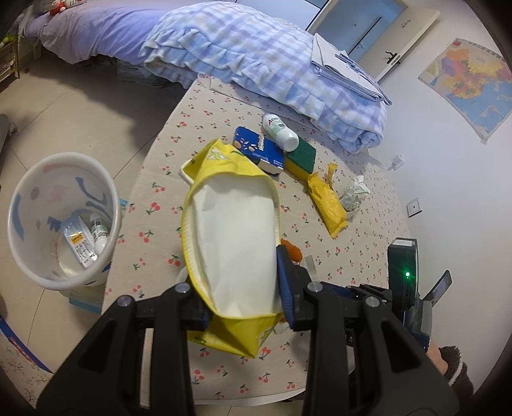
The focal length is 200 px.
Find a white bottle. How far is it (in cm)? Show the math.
Pixel: (280, 131)
Edge pixels: (271, 140), (286, 125)
Size in the image = sqrt((286 - 271)^2 + (140 - 125)^2) = 21 px
True size: about 3.6 cm
Distance = focal length * true size / size in the image = 200 * 3.6 / 21 = 34.3 cm
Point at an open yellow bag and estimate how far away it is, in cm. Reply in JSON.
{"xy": [229, 237], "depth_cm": 9.8}
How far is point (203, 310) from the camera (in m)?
0.072
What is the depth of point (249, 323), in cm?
7.9
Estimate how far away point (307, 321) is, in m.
0.064
